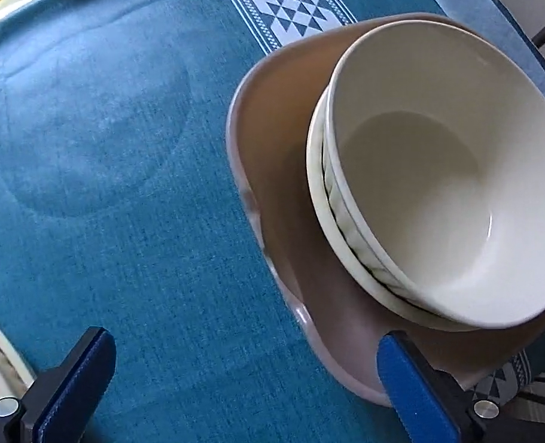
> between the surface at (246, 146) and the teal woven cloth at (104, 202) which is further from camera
the teal woven cloth at (104, 202)
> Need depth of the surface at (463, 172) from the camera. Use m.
0.161 m
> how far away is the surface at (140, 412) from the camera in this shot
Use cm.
15.6 cm
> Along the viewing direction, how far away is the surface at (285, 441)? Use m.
0.157 m
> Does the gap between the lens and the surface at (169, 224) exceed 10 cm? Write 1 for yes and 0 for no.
1
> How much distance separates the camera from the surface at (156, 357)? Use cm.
16.4 cm
